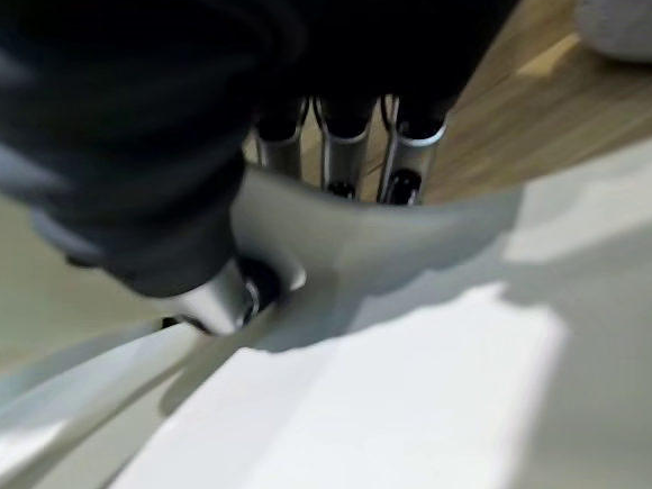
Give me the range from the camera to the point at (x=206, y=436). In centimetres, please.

9.9 centimetres

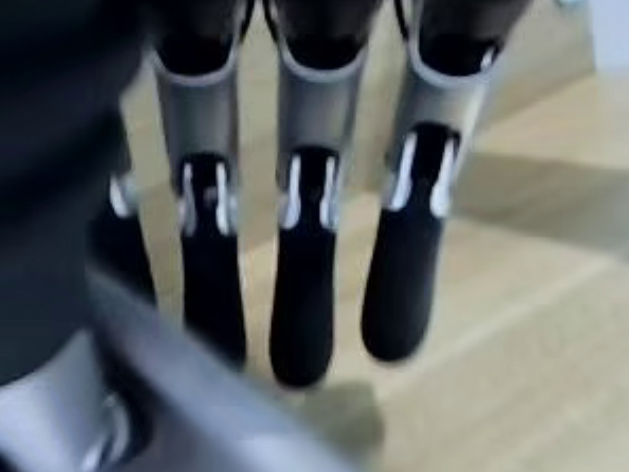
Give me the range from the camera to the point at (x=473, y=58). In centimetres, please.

11.6 centimetres

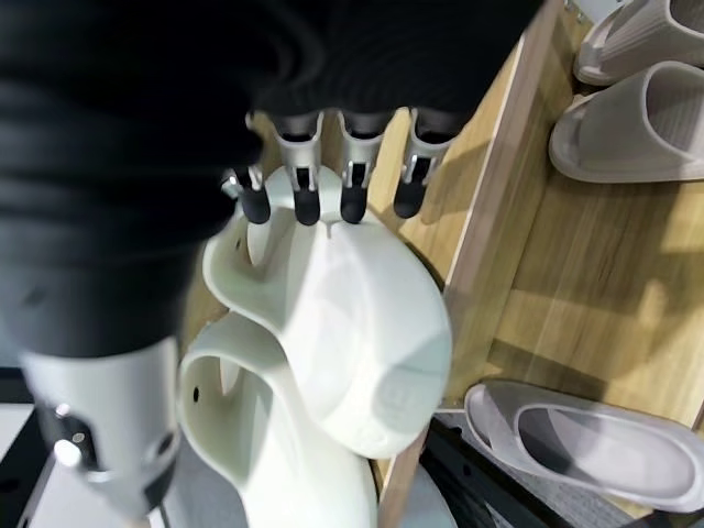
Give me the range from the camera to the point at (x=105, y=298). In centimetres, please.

5.9 centimetres

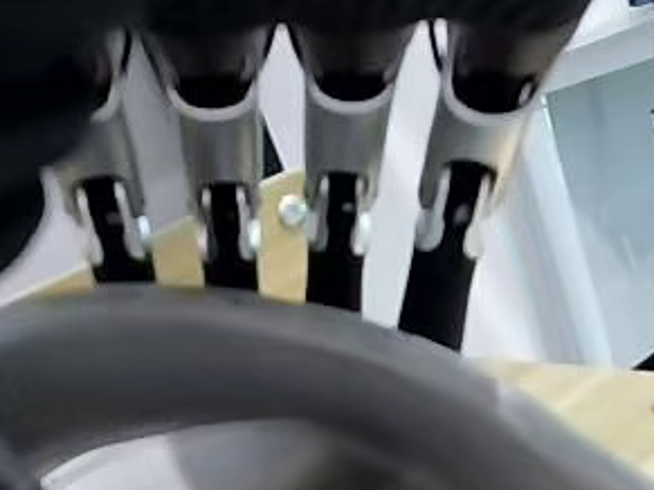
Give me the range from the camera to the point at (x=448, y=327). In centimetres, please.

14.6 centimetres

